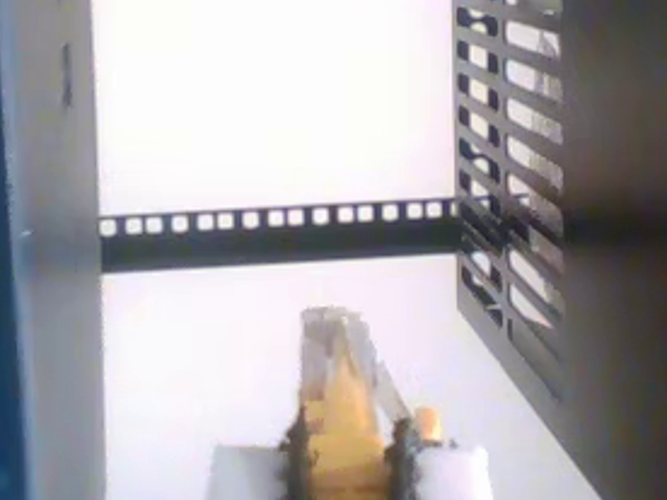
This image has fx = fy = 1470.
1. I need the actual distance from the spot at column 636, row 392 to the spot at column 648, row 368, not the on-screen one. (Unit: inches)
0.7 in
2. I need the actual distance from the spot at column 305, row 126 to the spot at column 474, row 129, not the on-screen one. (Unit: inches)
109.2 in
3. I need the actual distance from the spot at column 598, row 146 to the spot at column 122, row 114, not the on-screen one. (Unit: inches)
118.2 in
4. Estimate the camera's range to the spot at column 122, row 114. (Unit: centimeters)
337.3 cm
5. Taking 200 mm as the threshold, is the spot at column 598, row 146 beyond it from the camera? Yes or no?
yes
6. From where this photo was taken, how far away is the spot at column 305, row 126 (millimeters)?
3393 mm
